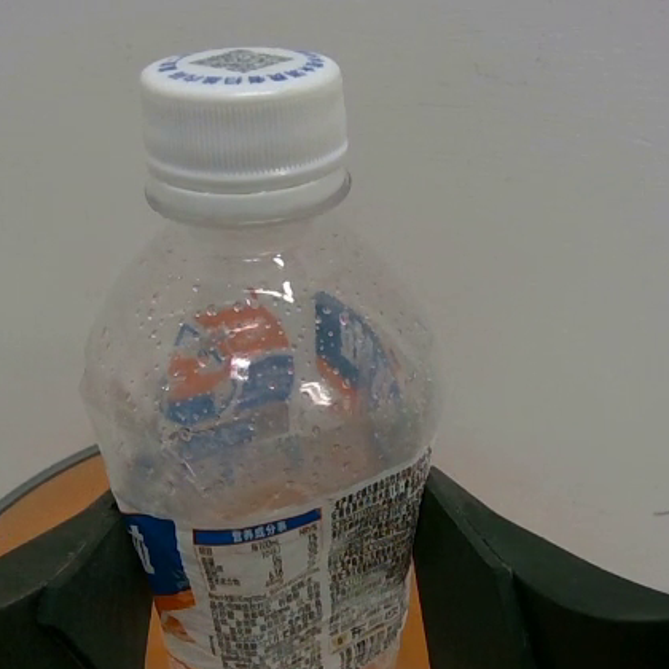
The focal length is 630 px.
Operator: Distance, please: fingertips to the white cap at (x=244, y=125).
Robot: 85 mm
